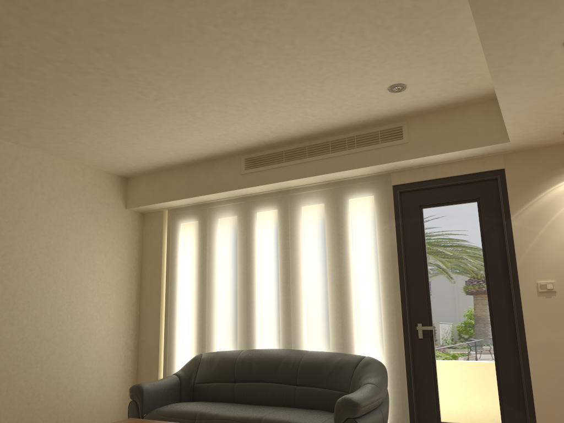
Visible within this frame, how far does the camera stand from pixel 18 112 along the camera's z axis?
13.8ft

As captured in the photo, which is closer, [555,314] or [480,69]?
[480,69]

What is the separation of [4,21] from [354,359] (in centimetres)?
367

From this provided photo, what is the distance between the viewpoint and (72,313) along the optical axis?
17.3ft

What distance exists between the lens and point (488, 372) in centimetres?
414

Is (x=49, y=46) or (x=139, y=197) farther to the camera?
(x=139, y=197)

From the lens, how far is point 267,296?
5.23 meters

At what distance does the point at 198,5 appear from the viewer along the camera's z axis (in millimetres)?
2837

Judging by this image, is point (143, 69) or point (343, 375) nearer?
point (143, 69)

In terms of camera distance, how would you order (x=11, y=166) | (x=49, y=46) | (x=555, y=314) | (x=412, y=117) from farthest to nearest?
(x=11, y=166) → (x=412, y=117) → (x=555, y=314) → (x=49, y=46)

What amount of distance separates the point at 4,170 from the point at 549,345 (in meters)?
5.16

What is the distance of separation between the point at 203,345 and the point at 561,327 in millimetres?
3564

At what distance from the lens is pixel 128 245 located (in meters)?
6.09

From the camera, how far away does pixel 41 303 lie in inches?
196

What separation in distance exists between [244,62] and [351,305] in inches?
99.8

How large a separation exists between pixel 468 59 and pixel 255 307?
3.21m

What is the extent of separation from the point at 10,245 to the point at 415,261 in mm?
3896

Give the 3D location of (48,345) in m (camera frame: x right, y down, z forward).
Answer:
(-2.38, 1.36, 4.98)

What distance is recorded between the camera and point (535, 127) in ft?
12.3

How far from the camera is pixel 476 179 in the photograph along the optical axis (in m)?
4.40

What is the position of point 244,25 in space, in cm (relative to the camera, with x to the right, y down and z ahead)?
(-23, -116, 303)

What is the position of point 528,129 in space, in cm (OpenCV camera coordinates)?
(190, -63, 376)

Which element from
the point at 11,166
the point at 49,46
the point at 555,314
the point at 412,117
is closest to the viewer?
the point at 49,46
